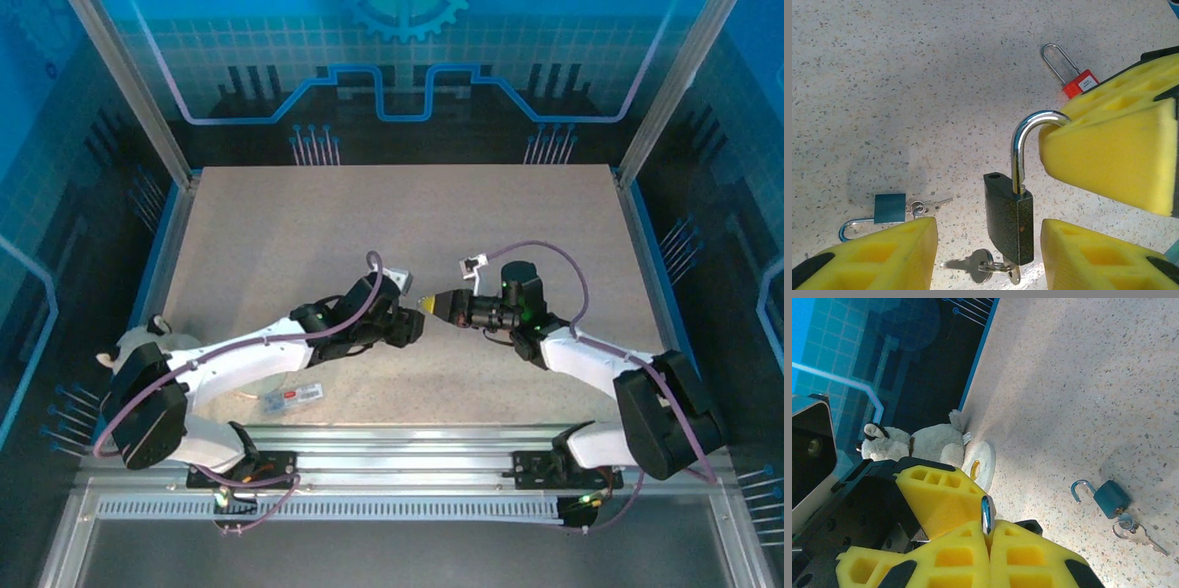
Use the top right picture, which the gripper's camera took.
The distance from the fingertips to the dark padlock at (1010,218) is 0.01 m.
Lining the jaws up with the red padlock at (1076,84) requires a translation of 0.11 m to the right and 0.01 m up.
